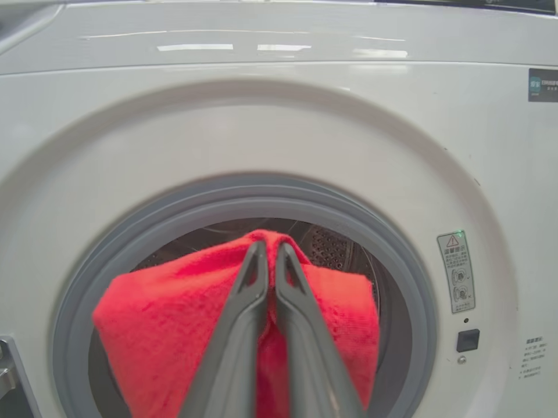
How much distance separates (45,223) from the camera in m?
0.189

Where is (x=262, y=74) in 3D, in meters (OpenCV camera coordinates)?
(-0.011, -0.089, 0.190)

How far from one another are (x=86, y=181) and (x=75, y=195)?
0.041 ft

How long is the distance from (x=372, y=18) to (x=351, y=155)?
3.63 inches

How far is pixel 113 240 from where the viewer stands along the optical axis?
0.657ft

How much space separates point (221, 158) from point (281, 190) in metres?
0.049

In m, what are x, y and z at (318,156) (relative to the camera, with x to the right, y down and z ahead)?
(0.030, -0.038, 0.212)

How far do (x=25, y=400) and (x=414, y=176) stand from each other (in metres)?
0.360

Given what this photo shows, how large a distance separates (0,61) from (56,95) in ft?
0.126

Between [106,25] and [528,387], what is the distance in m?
0.475

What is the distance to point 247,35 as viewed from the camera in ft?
0.609

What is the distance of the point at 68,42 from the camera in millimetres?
171

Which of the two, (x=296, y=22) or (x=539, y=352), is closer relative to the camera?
(x=296, y=22)

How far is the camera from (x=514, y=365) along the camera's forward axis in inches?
10.14

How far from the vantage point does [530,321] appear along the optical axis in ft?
0.823

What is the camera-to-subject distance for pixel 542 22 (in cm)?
21.1

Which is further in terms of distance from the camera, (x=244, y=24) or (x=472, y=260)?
(x=472, y=260)

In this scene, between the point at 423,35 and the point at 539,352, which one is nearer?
the point at 423,35

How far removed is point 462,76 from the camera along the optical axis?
0.691 ft

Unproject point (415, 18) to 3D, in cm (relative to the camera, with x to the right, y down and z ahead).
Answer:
(9.5, -13.3, 19.9)

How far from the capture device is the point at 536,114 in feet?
0.721
